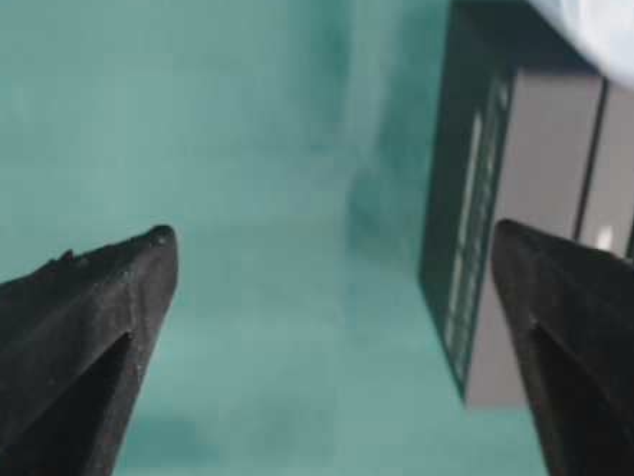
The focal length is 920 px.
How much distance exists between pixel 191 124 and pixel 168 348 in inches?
4.76

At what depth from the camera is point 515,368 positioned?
14.47 inches

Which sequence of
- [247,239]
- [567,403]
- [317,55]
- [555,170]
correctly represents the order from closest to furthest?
[567,403], [555,170], [317,55], [247,239]

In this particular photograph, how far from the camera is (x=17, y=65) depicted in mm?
363

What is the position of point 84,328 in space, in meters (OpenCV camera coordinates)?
(-0.032, 0.012, 0.126)

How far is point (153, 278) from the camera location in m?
0.162

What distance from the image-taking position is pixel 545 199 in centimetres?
32.7

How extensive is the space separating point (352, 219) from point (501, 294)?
0.880 feet

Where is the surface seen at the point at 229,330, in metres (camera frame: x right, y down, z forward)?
(-0.043, 0.045, 0.448)

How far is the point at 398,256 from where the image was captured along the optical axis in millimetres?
439

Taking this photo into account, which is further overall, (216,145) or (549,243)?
(216,145)

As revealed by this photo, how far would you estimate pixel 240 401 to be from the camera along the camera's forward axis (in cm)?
47.3

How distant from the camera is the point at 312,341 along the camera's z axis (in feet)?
1.507

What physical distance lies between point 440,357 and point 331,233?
0.325ft

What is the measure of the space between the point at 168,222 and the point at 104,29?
9.3 centimetres

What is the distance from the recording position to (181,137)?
38.9cm

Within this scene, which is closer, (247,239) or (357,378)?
(247,239)

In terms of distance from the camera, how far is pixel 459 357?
379mm

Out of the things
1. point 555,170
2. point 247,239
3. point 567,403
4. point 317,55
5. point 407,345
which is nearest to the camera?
point 567,403

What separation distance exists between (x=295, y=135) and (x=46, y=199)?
111 mm

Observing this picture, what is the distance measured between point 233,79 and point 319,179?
0.062m

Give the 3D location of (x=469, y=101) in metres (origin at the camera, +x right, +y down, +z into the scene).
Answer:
(0.059, -0.053, 0.351)

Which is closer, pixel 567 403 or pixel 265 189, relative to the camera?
pixel 567 403
